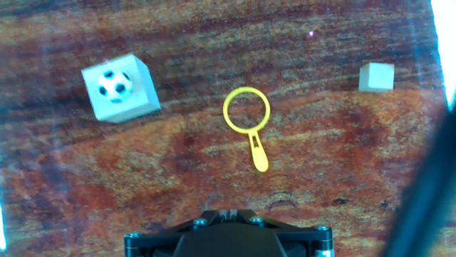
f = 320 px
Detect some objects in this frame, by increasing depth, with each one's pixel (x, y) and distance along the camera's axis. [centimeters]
white soccer ball cube: [115, 86]; 33.0 cm
small white cube: [144, 99]; 36.1 cm
small white cube: [374, 77]; 38.9 cm
yellow magnifying glass: [261, 161]; 41.5 cm

